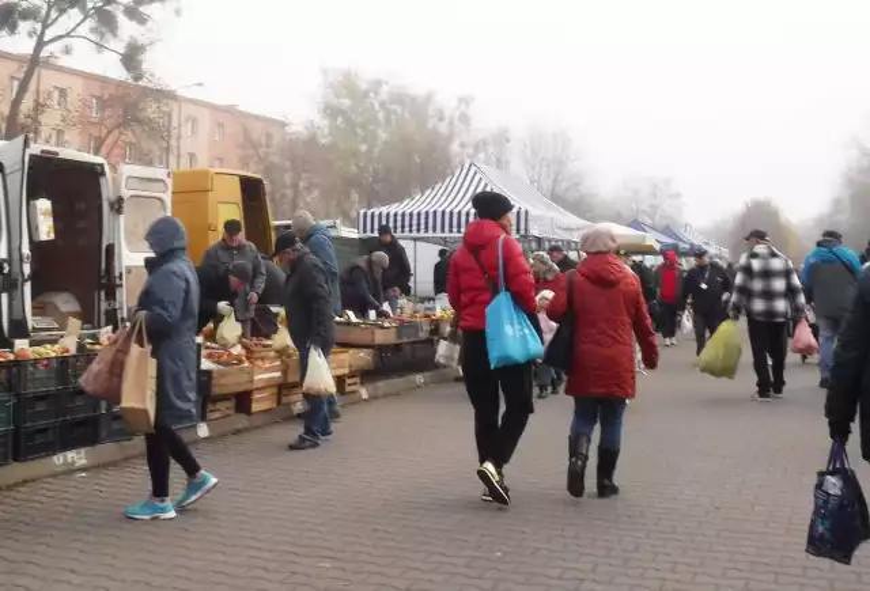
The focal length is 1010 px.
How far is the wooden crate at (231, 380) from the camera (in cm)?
893.0
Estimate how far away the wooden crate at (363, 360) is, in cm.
1114.1
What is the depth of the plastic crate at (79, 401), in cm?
730.9
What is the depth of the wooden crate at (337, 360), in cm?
1068.0
